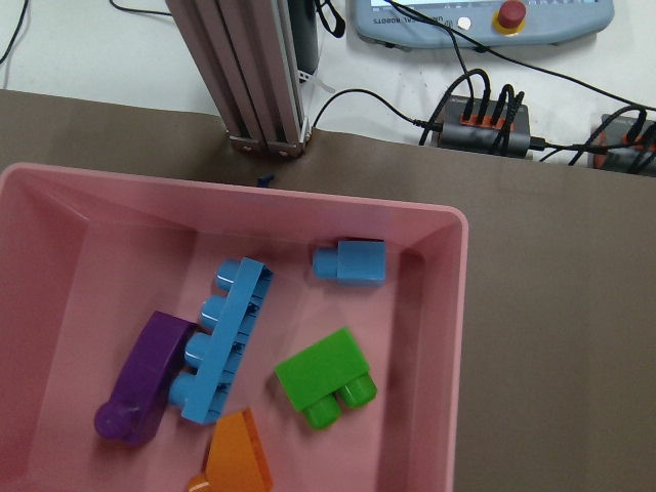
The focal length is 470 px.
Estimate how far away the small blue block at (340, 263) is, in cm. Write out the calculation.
Actual span ≈ 5.9 cm
Opposite edges: (313, 263), (384, 263)
Span in the image = 384 − 313 = 71 px
Depth = focal length × actual span / span in the image = 470 × 5.9 / 71 = 39.1 cm
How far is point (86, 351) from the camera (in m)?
0.40
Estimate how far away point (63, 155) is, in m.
0.44
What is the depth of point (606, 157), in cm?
50.5
